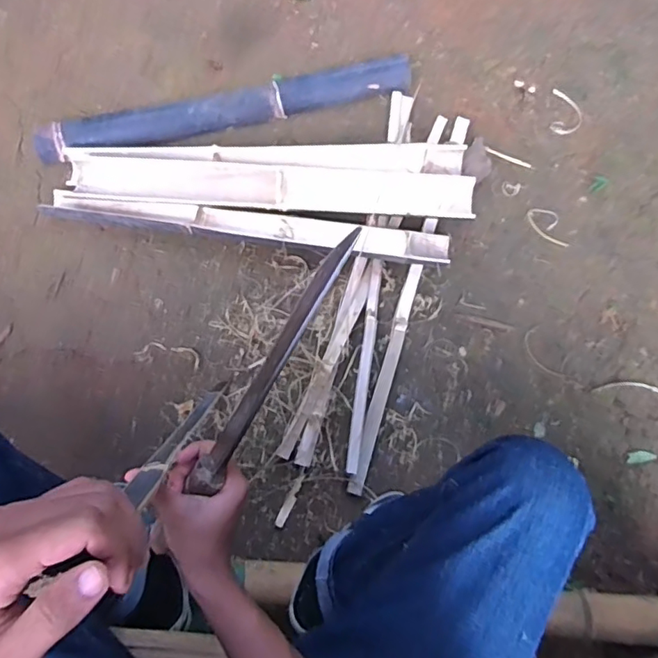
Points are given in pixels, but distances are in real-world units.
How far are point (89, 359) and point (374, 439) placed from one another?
0.632 metres

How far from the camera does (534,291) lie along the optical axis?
1.197m

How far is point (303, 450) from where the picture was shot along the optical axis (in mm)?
1059

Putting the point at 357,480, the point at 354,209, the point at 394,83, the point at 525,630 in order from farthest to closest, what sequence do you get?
the point at 394,83
the point at 354,209
the point at 357,480
the point at 525,630

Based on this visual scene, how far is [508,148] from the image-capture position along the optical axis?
1.301 meters

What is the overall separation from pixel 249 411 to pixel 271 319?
28.05 inches

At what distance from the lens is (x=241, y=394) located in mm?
1119

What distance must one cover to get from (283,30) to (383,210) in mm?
639

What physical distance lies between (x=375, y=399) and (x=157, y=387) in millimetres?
456

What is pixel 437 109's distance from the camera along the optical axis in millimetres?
1340

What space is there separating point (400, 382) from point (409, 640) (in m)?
0.689

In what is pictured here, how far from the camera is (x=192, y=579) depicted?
1.479 ft

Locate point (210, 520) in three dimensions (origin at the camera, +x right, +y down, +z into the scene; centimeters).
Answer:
(-10.1, 16.4, 46.1)

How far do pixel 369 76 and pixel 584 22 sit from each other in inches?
25.29

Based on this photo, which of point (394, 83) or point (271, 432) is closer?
point (271, 432)

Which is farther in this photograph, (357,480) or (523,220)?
(523,220)

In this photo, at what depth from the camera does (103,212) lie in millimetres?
1240

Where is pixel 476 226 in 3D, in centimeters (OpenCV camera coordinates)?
(34.4, -23.9, 125.5)

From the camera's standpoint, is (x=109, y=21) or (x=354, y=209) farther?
(x=109, y=21)

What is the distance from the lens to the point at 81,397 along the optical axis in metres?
1.128

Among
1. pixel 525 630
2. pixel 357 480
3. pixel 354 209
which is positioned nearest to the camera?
pixel 525 630

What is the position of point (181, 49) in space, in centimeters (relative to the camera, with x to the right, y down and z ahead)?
(-38.9, -73.9, 142.7)

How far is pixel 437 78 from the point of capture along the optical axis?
4.548 ft
